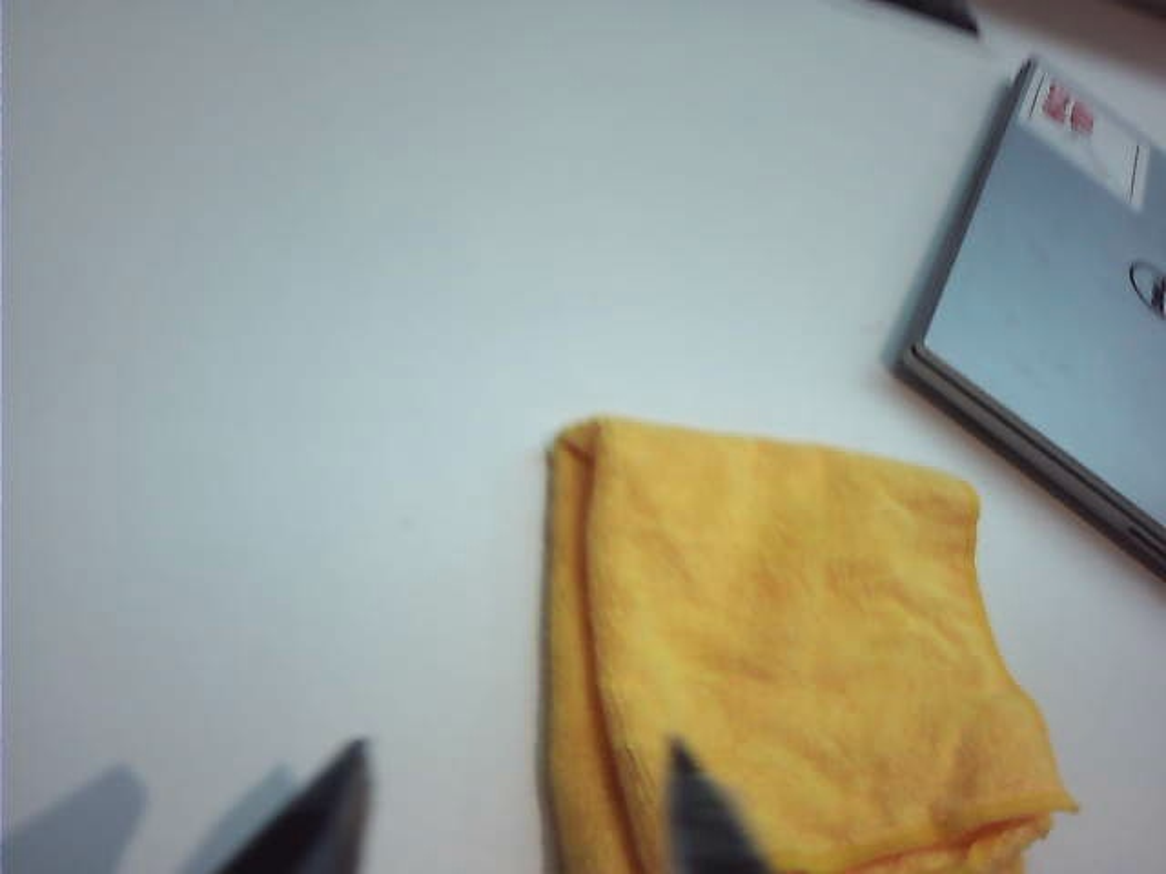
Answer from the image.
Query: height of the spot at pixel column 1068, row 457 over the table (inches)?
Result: ~0.7 inches
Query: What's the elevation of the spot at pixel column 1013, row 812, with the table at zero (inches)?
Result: ~1.0 inches
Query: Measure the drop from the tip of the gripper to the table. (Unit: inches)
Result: ~4.9 inches
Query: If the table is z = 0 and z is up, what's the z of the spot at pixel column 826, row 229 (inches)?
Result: ~0.0 inches
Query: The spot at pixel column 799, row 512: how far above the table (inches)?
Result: ~0.7 inches
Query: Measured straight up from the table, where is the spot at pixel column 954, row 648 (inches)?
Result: ~0.7 inches
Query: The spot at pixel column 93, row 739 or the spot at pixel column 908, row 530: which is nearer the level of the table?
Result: The spot at pixel column 93, row 739
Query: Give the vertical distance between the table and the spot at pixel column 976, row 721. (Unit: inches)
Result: ~0.8 inches
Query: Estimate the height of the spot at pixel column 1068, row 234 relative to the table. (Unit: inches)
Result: ~0.8 inches
